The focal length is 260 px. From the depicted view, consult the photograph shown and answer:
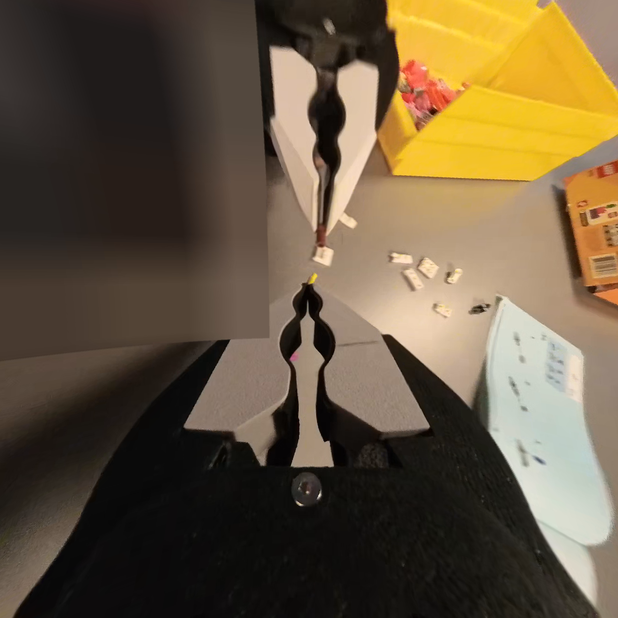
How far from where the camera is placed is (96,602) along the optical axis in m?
0.038

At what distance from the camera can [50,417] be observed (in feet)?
0.476

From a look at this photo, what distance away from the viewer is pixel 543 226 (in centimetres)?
36.1

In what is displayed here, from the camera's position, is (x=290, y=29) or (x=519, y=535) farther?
(x=290, y=29)

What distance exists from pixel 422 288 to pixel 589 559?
0.850 ft

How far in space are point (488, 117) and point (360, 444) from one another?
30.6cm

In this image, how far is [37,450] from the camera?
140 millimetres

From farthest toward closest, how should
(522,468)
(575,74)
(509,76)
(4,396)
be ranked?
(509,76) > (575,74) > (522,468) > (4,396)

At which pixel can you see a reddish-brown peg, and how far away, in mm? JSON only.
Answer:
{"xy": [322, 238], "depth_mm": 145}

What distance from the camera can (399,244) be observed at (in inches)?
10.53

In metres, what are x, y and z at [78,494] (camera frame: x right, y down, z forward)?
(-0.124, 0.099, 0.139)

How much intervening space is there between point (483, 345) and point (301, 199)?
0.763 ft

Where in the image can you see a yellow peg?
(312, 278)

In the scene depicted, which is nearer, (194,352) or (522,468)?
(194,352)

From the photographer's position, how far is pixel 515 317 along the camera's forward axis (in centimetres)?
28.3

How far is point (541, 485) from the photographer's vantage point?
0.207 meters

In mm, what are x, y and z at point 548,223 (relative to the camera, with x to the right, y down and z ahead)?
(338, -120, 366)

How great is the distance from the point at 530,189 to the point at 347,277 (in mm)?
356

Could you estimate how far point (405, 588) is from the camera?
0.128 ft
